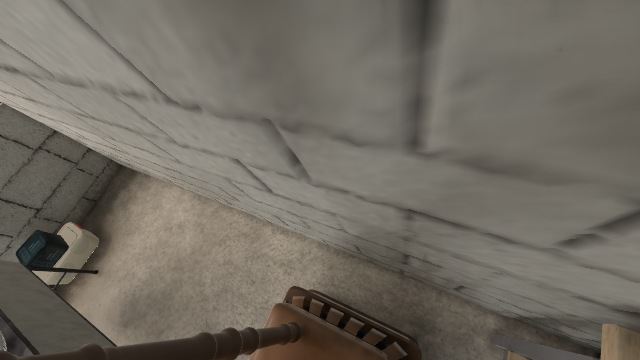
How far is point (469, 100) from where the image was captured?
0.20m

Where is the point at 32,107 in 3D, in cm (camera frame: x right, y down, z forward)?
(-141.2, -35.6, 129.9)

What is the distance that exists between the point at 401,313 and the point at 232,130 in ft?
4.08

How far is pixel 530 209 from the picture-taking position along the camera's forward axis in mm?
308

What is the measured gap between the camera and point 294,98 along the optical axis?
29.4 cm

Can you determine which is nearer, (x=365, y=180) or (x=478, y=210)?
(x=478, y=210)

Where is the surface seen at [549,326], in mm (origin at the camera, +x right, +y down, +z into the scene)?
(841, 537, 969)

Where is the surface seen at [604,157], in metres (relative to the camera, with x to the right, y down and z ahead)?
(0.215, -0.017, 0.200)

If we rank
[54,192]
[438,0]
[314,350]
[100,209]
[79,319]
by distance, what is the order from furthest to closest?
[100,209] → [54,192] → [79,319] → [314,350] → [438,0]

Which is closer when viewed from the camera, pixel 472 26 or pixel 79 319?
pixel 472 26

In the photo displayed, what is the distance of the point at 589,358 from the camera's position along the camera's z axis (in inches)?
21.97

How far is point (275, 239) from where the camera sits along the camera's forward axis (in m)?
1.65

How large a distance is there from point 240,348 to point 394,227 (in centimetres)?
38.9

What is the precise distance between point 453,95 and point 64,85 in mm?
876

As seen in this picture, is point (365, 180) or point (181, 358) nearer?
point (181, 358)

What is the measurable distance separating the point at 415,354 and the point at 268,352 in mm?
544

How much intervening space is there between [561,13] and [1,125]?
264.8 centimetres

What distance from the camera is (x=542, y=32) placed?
14.3 centimetres

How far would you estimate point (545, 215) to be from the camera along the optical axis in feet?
1.01

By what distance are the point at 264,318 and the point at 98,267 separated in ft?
4.60

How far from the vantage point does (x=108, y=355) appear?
25.0 centimetres

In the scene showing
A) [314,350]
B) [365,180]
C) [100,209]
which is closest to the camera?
[365,180]

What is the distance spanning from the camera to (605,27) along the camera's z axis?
0.427 ft
